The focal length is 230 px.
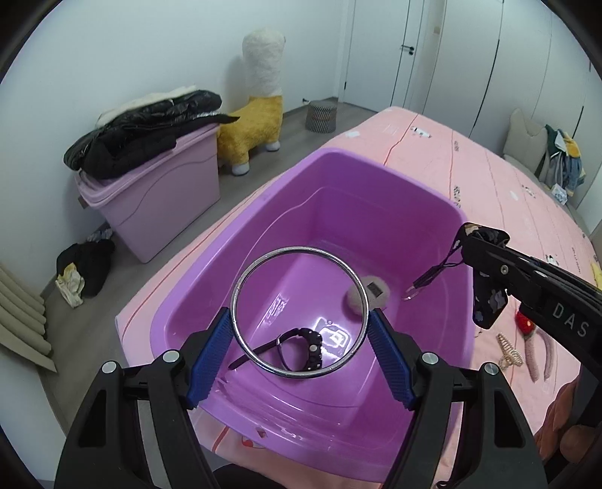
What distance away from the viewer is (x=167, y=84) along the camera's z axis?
90.8 centimetres

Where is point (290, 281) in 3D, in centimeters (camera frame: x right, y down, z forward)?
(-1.9, 5.1, 38.8)

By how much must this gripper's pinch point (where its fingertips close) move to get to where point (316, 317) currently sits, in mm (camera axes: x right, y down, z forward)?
(23, 69, 225)

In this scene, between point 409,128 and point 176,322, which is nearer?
point 176,322

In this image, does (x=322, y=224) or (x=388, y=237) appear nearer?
(x=388, y=237)

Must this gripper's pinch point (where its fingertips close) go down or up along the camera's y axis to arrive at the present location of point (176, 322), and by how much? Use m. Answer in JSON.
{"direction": "down", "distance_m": 0.020}

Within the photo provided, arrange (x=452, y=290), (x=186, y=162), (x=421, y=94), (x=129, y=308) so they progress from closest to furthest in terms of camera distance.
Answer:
1. (x=452, y=290)
2. (x=129, y=308)
3. (x=186, y=162)
4. (x=421, y=94)

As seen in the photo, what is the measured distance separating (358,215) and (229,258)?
9.73 inches

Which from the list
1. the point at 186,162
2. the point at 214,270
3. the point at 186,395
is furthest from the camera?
the point at 186,162

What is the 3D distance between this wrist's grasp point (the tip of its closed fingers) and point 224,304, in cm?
12.9

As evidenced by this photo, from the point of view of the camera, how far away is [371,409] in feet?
0.796

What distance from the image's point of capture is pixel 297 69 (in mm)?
1764

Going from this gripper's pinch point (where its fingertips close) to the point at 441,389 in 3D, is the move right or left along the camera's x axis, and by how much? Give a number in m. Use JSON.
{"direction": "right", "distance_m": 0.045}

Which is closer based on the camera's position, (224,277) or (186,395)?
(186,395)

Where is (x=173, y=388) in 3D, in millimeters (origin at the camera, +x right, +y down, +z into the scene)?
(-40, 43, 55)

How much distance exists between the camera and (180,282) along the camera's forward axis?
6.51 inches

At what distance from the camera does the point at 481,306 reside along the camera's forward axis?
10.6 centimetres

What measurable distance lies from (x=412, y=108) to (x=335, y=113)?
0.973 meters

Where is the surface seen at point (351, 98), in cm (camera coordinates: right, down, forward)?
(65.1, -201.0, 249.7)

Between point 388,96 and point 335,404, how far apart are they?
303.4cm

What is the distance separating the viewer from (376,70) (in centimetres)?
202.0

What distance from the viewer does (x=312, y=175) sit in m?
0.312

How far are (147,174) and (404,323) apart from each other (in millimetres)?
930

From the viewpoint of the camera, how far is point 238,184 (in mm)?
1321

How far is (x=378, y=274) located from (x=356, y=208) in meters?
0.134

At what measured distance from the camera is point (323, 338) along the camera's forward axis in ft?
1.098

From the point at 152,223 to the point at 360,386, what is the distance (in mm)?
992
